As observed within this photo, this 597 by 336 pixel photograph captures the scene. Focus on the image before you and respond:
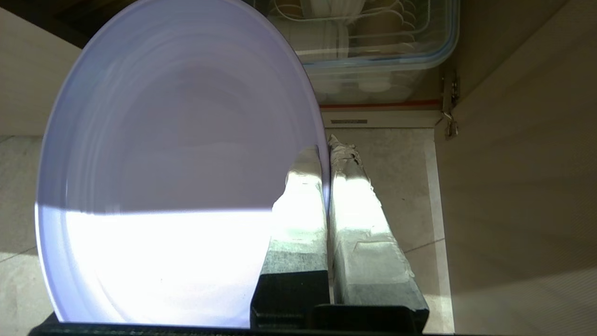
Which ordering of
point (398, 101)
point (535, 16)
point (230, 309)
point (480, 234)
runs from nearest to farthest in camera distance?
point (230, 309), point (535, 16), point (480, 234), point (398, 101)

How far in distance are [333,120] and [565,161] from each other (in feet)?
1.41

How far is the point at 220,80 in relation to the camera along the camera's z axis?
181 millimetres

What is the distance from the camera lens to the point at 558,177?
218 mm

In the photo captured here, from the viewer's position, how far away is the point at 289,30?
0.44 metres

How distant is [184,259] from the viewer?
0.19 metres

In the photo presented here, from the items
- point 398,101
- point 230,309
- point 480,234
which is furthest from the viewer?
point 398,101

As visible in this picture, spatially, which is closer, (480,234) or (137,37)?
(137,37)

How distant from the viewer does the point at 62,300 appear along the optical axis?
18.2 cm

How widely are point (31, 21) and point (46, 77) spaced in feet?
0.46

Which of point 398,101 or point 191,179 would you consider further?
point 398,101

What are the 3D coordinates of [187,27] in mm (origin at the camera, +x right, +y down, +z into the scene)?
(-65, -82, 178)

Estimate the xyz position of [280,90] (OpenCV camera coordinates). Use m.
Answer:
(-0.010, -0.040, 0.158)

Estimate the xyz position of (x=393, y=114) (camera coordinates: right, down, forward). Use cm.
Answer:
(17.9, -10.2, 57.9)

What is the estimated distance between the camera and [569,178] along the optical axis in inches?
8.11

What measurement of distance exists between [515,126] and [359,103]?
33.1cm

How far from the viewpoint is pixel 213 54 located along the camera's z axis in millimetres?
179

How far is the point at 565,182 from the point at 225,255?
0.773 feet

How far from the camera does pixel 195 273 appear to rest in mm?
185

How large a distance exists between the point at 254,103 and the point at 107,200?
127 mm

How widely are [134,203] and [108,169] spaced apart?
3.2cm

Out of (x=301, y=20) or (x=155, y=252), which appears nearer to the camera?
(x=155, y=252)

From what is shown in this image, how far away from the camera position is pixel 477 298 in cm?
41.7
